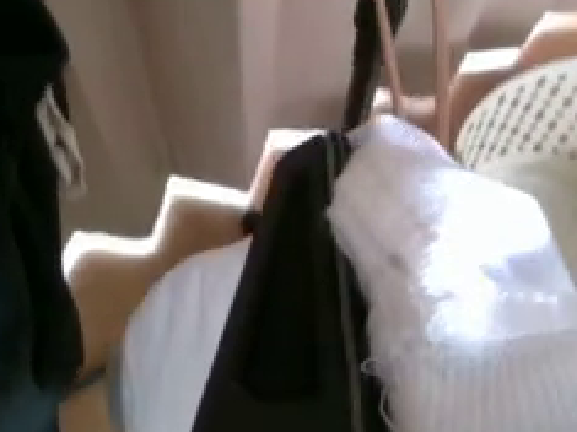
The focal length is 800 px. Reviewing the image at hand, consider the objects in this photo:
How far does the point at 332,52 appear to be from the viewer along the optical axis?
1.166 meters

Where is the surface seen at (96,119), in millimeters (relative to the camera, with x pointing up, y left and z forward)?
(120, 235, 985)

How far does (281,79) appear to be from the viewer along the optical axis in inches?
47.56

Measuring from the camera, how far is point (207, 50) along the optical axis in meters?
0.970

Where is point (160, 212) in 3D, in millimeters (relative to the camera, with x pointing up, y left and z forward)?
(7, 213, 1347)

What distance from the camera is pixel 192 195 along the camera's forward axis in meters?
1.353

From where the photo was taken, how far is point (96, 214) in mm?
1216

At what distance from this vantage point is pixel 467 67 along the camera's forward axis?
1.421 meters

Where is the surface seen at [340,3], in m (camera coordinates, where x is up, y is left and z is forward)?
(0.283, -0.069, 1.059)

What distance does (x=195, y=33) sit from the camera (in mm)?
938

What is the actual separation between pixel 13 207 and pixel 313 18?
0.769 metres

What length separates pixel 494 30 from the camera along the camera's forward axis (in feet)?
4.393

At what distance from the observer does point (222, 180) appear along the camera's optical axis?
1291 millimetres
